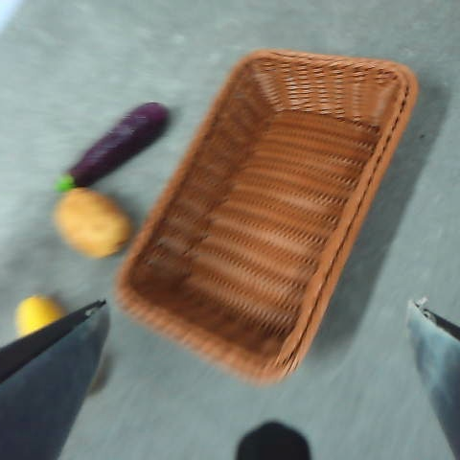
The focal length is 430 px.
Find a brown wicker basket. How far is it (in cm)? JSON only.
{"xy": [242, 246], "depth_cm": 42.4}
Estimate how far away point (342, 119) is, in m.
0.44
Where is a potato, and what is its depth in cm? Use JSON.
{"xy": [91, 222], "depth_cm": 44.8}
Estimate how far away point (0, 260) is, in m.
0.54
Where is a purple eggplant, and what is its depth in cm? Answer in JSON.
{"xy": [136, 131], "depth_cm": 50.8}
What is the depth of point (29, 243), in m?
0.53
